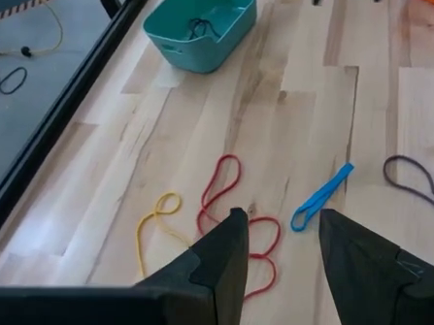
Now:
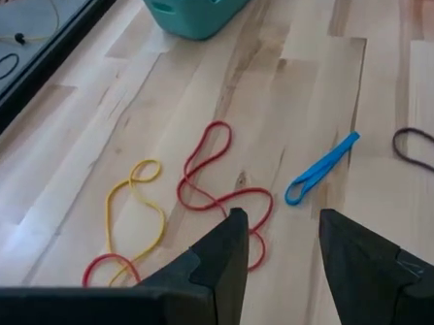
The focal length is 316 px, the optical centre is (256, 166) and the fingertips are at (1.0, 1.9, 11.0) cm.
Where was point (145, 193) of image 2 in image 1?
[169, 224]
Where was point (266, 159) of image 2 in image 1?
[273, 190]
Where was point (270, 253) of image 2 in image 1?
[280, 275]
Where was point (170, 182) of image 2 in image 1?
[190, 214]
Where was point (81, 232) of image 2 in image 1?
[117, 261]
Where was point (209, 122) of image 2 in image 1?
[220, 155]
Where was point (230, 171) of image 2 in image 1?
[242, 201]
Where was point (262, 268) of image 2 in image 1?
[273, 290]
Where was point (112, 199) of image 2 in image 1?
[141, 230]
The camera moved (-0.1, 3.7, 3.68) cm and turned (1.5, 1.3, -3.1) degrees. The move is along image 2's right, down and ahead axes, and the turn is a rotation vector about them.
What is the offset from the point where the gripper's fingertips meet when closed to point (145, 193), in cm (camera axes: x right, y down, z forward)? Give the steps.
In image 1: (169, 224)
Lens distortion: small
Corrected for the turn = (169, 224) rotated by (-1.5, -1.3, 3.1) degrees = (158, 228)
Parallax in y = 228 - 193 = 35 px
Pixels from centre = 228 - 166 = 62 px
Depth = (focal length × move down - pixels from centre × move ahead) / parallax = (316 × 3.7 - 62 × 3.68) / 35 = (1169.2 - 228.16) / 35 = 941.04 / 35 = 26.9 cm
Right of the camera = (x - centre x) × depth / focal length = (145 - 256) × 26.9 / 316 = -9.4 cm
Down from the camera = (y - centre y) × depth / focal length = (193 - 166) × 26.9 / 316 = 2.3 cm
From the fingertips = (right, down, depth) - fingertips = (-9.4, 2.3, 26.9) - (1.0, 1.9, 11.0) = (-10.4, 0.4, 15.9) cm
Is that point where the fingertips would close? no
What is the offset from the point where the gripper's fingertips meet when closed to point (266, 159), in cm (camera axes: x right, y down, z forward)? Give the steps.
In image 1: (273, 190)
Lens distortion: small
Corrected for the turn = (273, 190) rotated by (-1.5, -1.3, 3.1) degrees = (264, 199)
Parallax in y = 199 - 159 = 40 px
Pixels from centre = 199 - 166 = 33 px
Depth = (focal length × move down - pixels from centre × move ahead) / parallax = (316 × 3.7 - 33 × 3.68) / 40 = (1169.2 - 121.44) / 40 = 1047.76 / 40 = 26.2 cm
Right of the camera = (x - centre x) × depth / focal length = (266 - 256) × 26.2 / 316 = 0.8 cm
Down from the camera = (y - centre y) × depth / focal length = (159 - 166) × 26.2 / 316 = -0.6 cm
From the fingertips = (right, down, depth) - fingertips = (0.8, -0.6, 26.2) - (1.0, 1.9, 11.0) = (-0.2, -2.5, 15.2) cm
Is that point where the fingertips would close? no
